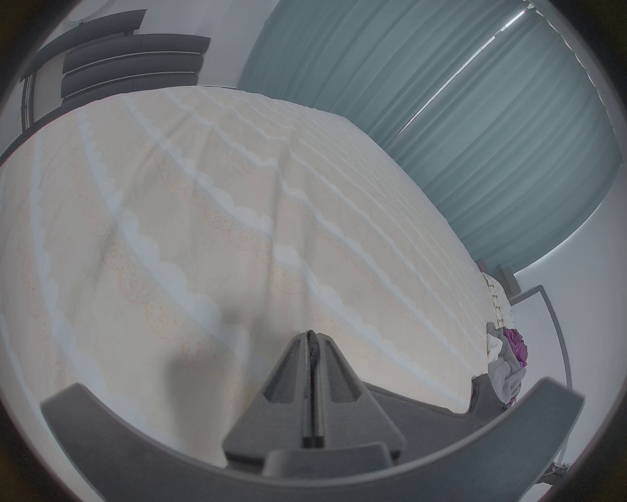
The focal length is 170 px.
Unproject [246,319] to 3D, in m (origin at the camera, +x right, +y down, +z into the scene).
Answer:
(-0.042, 0.043, 0.098)

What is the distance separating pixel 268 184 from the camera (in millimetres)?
171

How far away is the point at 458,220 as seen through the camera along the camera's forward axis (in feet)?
3.581

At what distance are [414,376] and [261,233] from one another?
22.2 centimetres

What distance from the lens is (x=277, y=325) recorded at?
0.107 metres

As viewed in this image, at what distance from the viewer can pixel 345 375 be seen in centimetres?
6.0

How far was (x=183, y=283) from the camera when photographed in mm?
88

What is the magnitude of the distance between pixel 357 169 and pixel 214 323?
1.282 ft

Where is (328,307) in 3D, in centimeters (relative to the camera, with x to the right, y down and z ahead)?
(1.3, 4.7, 13.6)

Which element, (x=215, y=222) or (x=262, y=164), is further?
(x=262, y=164)

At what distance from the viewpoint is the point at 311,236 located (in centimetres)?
16.7

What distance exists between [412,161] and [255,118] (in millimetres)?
1226

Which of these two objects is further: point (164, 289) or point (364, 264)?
point (364, 264)

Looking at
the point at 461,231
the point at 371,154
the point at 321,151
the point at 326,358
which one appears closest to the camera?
the point at 326,358

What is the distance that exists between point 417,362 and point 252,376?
0.616 feet

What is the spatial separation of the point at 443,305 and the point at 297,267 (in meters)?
0.307

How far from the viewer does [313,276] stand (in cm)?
14.4

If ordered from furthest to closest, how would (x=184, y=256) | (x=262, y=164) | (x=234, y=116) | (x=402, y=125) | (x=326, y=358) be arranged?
(x=402, y=125) → (x=234, y=116) → (x=262, y=164) → (x=184, y=256) → (x=326, y=358)

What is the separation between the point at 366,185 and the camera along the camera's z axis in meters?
0.332

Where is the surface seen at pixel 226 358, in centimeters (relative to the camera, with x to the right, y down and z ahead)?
(-5.0, 6.2, 8.1)

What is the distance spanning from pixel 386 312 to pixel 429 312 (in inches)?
4.70

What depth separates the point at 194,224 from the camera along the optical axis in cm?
11.1

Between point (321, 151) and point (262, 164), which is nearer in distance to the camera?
point (262, 164)
